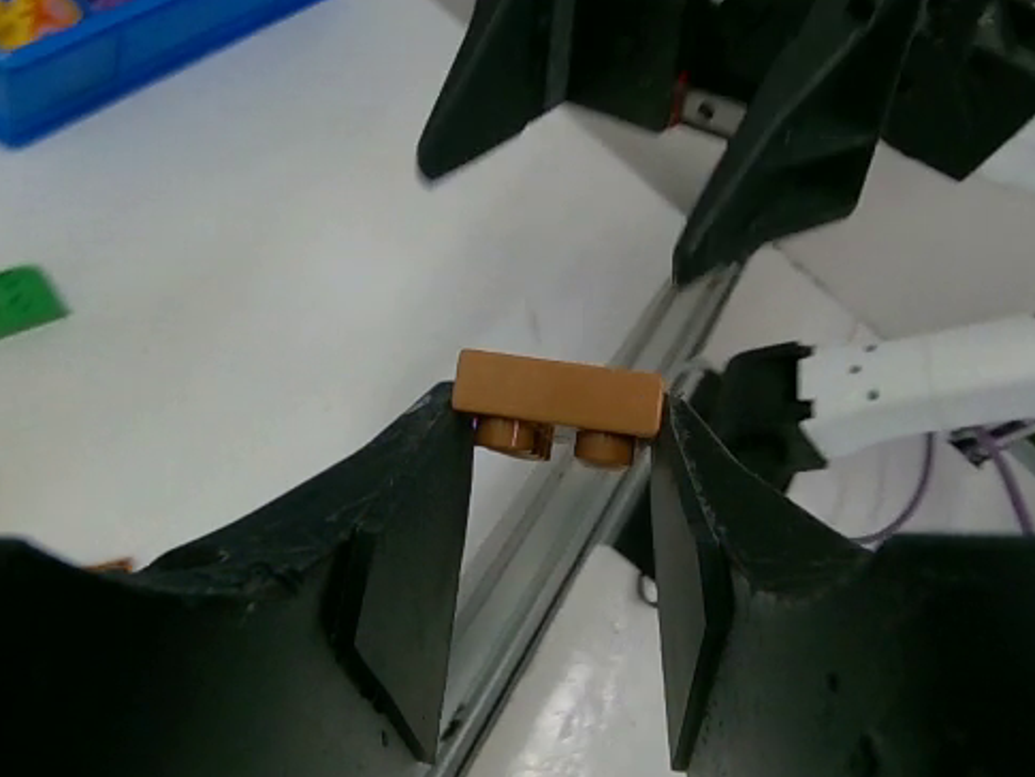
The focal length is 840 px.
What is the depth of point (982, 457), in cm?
85.8
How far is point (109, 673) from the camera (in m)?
0.04
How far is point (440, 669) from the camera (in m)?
0.12
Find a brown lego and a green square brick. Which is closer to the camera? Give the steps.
Brown lego: at (519, 395), depth ≈ 12.9 cm
Green square brick: at (18, 299), depth ≈ 47.0 cm
Depths: 12.9 < 47.0
Closer to the camera: brown lego
